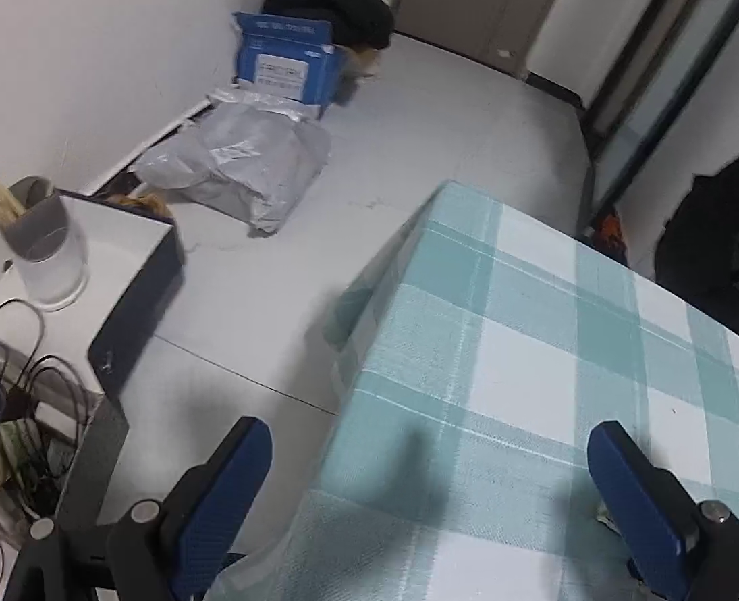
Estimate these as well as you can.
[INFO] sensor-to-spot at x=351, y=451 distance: 19.7 cm
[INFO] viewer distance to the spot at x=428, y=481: 19.4 cm
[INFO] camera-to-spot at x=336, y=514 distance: 17.5 cm
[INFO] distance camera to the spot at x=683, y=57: 85.3 cm
